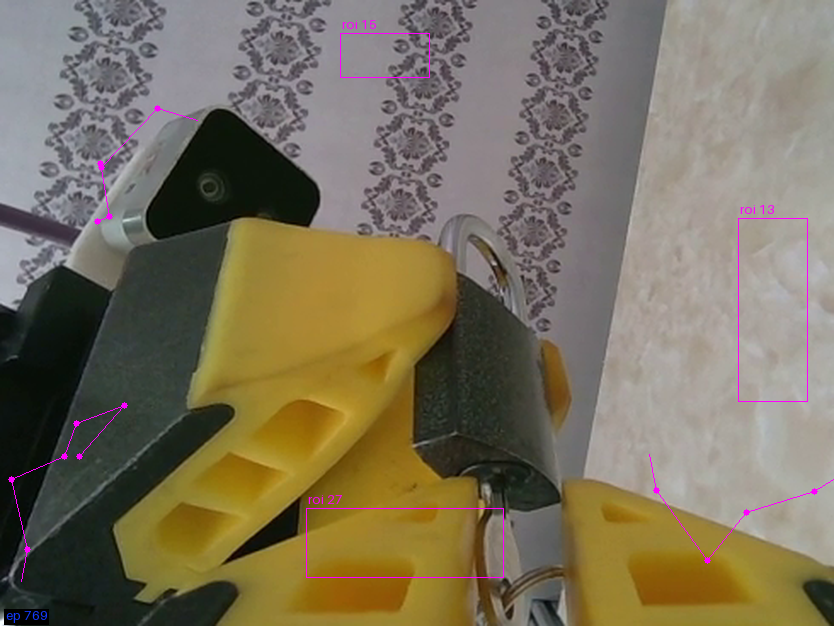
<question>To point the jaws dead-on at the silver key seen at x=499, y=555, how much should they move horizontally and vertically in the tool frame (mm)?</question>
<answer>3 millimeters left, then 7 millimeters down</answer>
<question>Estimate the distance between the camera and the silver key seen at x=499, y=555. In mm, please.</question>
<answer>95 millimeters</answer>
